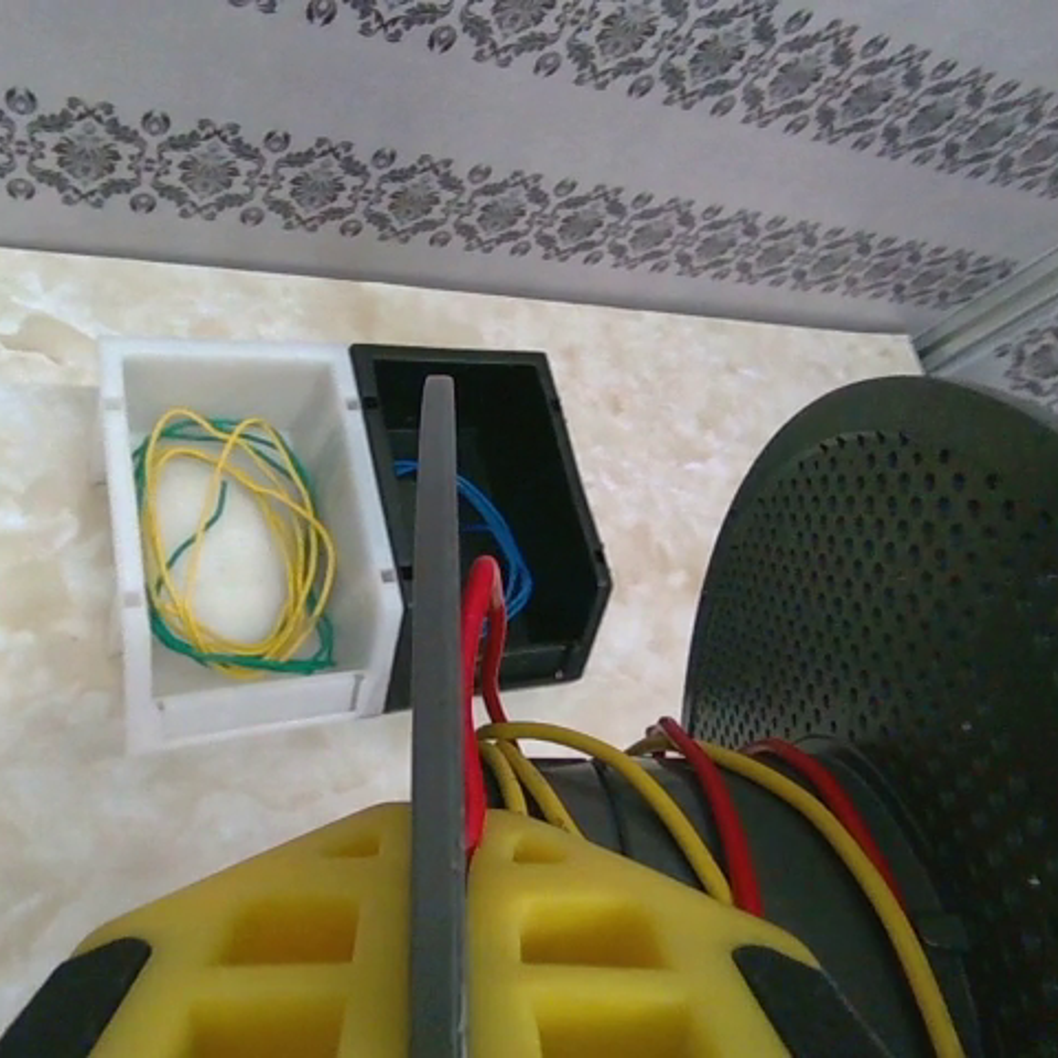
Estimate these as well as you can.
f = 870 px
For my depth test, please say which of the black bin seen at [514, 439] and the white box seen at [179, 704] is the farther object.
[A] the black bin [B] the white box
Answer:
A
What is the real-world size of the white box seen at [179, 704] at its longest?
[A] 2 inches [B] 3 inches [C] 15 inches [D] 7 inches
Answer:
D
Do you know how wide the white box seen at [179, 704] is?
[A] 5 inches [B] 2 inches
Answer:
A
